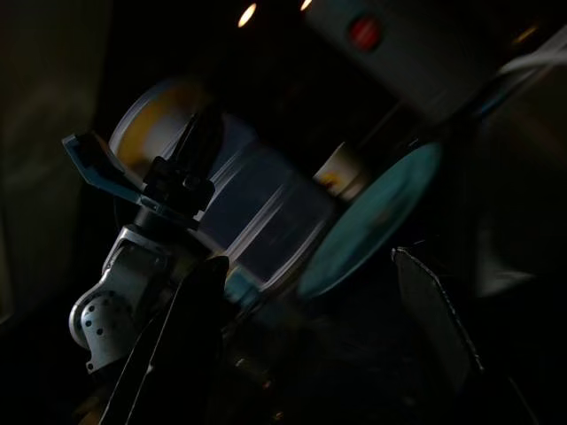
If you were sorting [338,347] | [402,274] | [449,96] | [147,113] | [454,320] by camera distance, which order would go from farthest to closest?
[147,113] > [449,96] > [338,347] > [402,274] > [454,320]

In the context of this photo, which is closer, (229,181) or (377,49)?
(377,49)

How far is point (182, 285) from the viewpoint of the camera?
88mm

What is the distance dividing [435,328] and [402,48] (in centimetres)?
49.9

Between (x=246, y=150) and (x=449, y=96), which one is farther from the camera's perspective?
(x=246, y=150)

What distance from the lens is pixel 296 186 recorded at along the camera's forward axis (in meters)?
0.775

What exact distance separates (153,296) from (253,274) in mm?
396

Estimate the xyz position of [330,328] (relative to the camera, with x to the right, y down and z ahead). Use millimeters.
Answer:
(45, 111, 324)

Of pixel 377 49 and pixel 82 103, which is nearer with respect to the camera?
pixel 377 49

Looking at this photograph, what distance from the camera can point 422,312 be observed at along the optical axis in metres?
0.089

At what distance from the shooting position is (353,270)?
0.328m

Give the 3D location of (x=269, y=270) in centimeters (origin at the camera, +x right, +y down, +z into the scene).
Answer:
(-2.1, 13.3, 73.6)

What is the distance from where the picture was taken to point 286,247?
2.438 feet

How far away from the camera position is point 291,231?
29.50 inches

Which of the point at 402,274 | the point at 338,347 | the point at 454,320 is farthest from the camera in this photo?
the point at 338,347

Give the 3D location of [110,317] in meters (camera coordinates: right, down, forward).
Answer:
(-0.154, 0.103, 0.330)

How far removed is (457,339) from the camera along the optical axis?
0.071 meters

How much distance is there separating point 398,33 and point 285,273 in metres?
0.462

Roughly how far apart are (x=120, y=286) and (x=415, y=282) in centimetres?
31.6

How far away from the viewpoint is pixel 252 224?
29.20 inches

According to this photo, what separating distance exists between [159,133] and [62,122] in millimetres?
366

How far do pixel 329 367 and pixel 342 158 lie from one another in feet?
1.712

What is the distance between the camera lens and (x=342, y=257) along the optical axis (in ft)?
1.283
